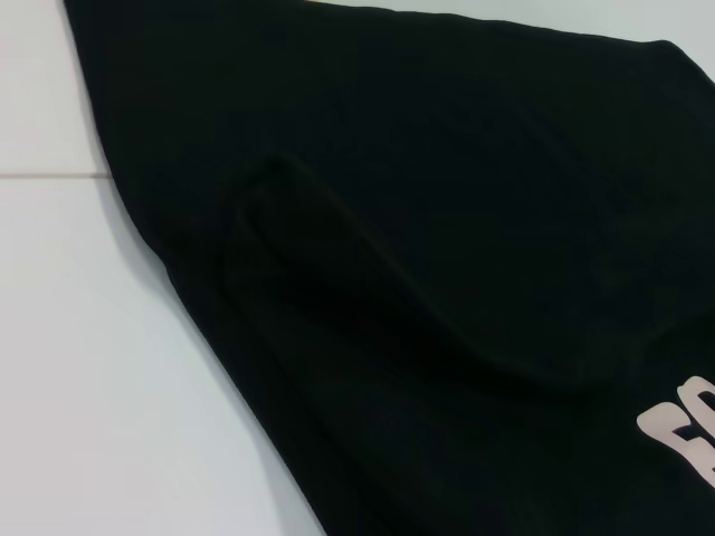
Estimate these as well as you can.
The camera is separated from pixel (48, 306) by 24.8 centimetres.
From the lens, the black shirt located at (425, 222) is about 34.8 centimetres away.
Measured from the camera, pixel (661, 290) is 36.5 centimetres away.
